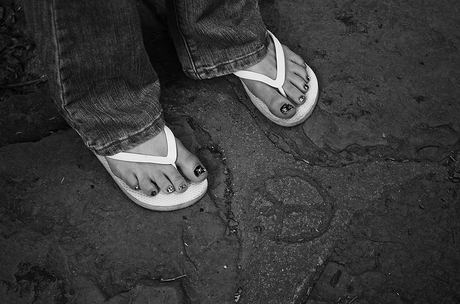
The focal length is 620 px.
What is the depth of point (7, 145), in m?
0.86
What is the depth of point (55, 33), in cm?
65.9
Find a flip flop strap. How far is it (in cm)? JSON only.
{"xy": [151, 158], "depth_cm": 80.7}
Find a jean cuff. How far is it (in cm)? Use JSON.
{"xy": [132, 139], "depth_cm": 78.9}
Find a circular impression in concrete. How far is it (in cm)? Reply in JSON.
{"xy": [291, 210], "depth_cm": 83.7}
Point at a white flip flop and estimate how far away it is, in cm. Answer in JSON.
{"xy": [160, 197], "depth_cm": 82.0}
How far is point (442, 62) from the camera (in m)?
0.95
